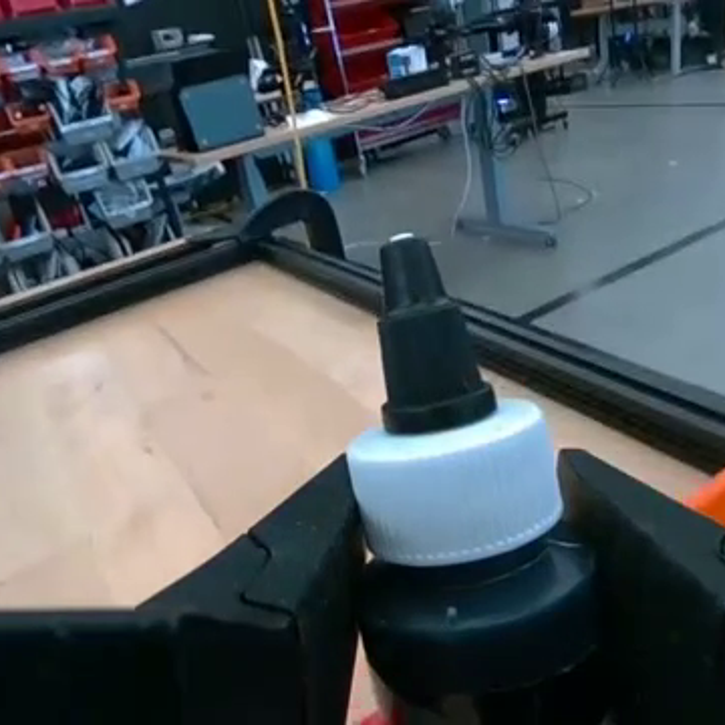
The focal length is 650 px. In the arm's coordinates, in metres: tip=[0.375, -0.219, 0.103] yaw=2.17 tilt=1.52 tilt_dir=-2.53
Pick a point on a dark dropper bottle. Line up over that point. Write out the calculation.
Dark dropper bottle: at (458, 526)
Going straight down, the gripper lands at: (458, 475)
Error right in the image ~ 0.000 m
Error up in the image ~ -0.027 m
Image right, in the arm's axes = (cos(yaw), sin(yaw)) = (cos(2.17), sin(2.17)) = (-0.564, 0.826)
Image up, in the arm's axes = (-sin(yaw), cos(yaw)) = (-0.826, -0.564)
Move = error right * image right + error up * image up = 0.000 * (-0.564, 0.826) + (-0.027) * (-0.826, -0.564) = (0.022, 0.015) m
Target = tip + move = (0.375, -0.219) + (0.022, 0.015) = (0.397, -0.204) m
Length of the move = sqrt(0.022**2 + 0.015**2) = 0.027 m
Lined up before the move (within 0.02 m)? 0.027 >= 0.02, so no
